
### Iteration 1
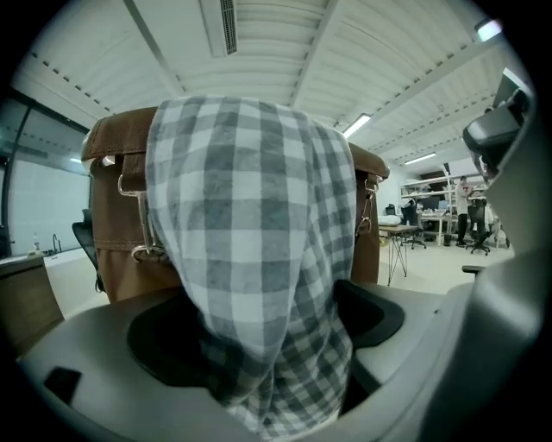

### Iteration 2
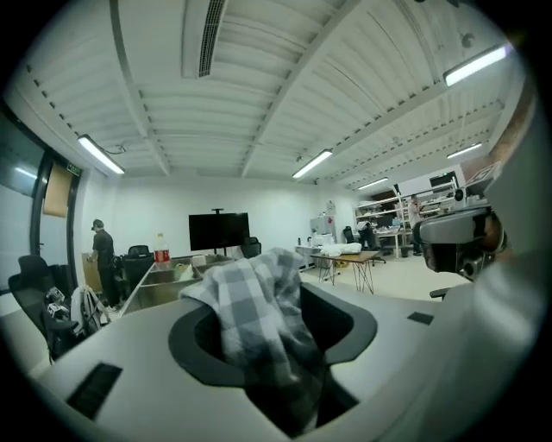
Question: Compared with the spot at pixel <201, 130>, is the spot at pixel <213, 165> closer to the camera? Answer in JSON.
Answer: {"answer": false}

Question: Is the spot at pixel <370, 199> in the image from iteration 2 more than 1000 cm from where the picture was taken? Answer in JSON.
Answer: {"answer": false}

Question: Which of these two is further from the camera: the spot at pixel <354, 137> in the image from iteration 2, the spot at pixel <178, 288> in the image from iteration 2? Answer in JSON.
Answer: {"answer": "spot at pixel <354, 137> in the image from iteration 2"}

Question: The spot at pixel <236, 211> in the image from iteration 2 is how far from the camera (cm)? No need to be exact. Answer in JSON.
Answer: {"answer_cm": 320}

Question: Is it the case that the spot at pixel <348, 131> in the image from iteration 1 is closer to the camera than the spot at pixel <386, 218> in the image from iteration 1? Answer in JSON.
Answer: {"answer": false}

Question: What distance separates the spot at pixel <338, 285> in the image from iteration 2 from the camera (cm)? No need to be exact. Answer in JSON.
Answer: {"answer_cm": 246}

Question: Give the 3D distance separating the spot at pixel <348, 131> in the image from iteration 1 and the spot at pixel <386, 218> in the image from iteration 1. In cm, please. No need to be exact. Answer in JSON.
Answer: {"answer_cm": 186}

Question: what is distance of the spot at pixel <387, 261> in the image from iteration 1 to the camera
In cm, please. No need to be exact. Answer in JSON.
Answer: {"answer_cm": 203}

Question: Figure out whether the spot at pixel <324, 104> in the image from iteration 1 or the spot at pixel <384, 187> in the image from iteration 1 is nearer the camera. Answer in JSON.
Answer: {"answer": "spot at pixel <324, 104> in the image from iteration 1"}

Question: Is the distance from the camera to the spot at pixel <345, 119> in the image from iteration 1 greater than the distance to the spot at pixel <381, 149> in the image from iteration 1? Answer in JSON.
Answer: {"answer": false}

